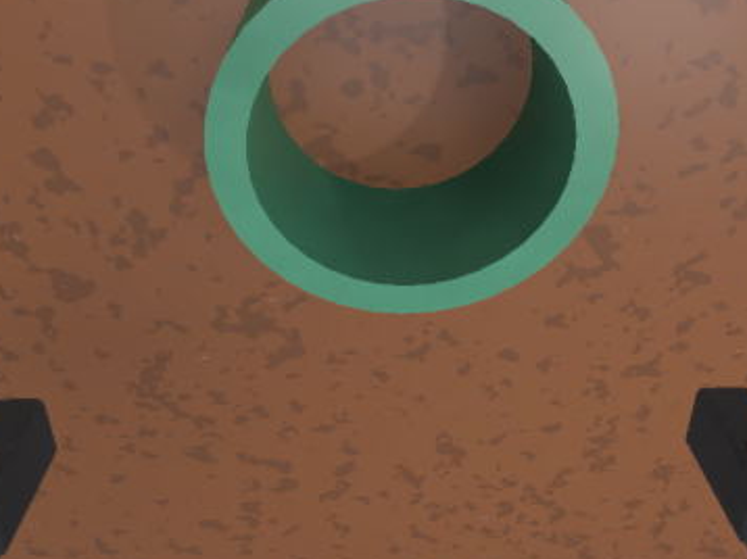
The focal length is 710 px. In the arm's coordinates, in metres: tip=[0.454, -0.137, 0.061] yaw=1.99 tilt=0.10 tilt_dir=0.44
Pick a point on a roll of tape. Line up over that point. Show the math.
Roll of tape: pixel (435, 222)
Going straight down, the gripper lands at: (365, 101)
Error right in the picture ≈ 0.020 m
Error up in the picture ≈ -0.029 m
Picture right, in the arm's axes = (cos(yaw), sin(yaw)) = (cos(1.99), sin(1.99)) = (-0.407, 0.913)
Picture up, in the arm's axes = (-sin(yaw), cos(yaw)) = (-0.913, -0.407)
Move = error right × picture right + error up × picture up = 0.020 × (-0.407, 0.913) + (-0.029) × (-0.913, -0.407) = (0.018, 0.030) m
Target = tip + move = (0.454, -0.137) + (0.018, 0.030) = (0.472, -0.107) m
Length of the move = √(0.018² + 0.030²) = 0.035 m
Lined up to begin with (within 0.02 m)? 0.035 ≥ 0.02, so no
